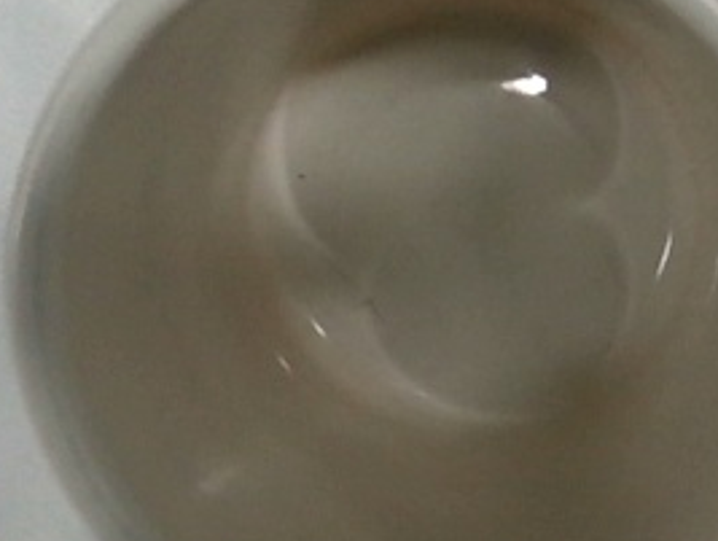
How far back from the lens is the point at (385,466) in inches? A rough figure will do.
about 7 in
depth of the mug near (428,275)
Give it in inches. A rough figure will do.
about 8 in
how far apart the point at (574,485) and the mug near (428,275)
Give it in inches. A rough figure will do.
about 2 in
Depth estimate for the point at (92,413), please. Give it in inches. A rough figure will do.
about 5 in
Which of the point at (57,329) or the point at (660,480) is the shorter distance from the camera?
the point at (57,329)
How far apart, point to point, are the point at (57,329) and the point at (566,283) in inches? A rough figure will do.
about 4 in
